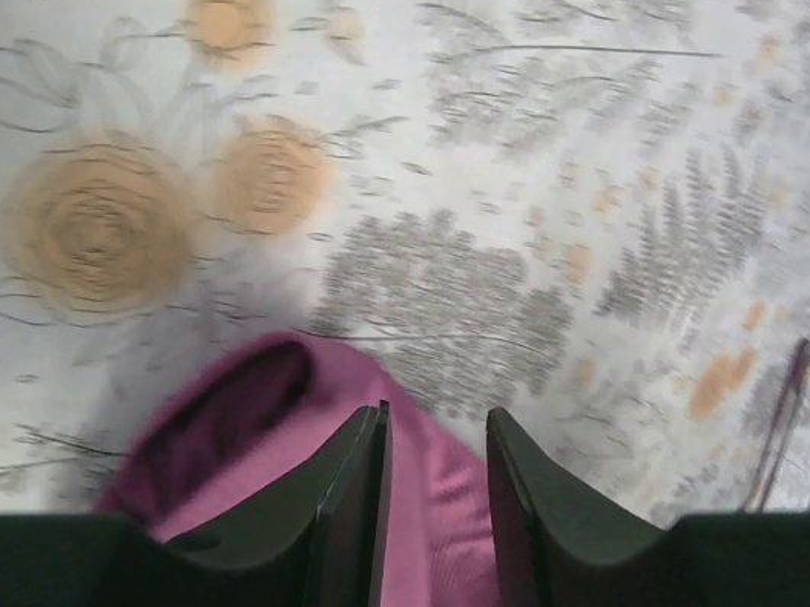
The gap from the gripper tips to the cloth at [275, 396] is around 6.9 cm.
